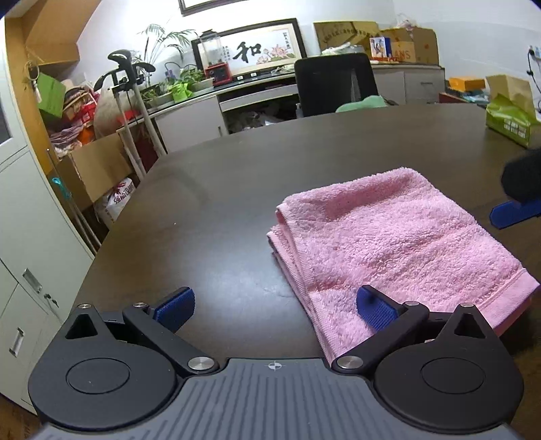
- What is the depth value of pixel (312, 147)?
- 16.1 inches.
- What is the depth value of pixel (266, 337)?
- 6.4 inches.
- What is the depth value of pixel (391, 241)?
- 7.0 inches.
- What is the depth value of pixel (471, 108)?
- 20.5 inches.
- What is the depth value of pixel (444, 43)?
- 45.9 inches.
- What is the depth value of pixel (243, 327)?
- 6.8 inches.
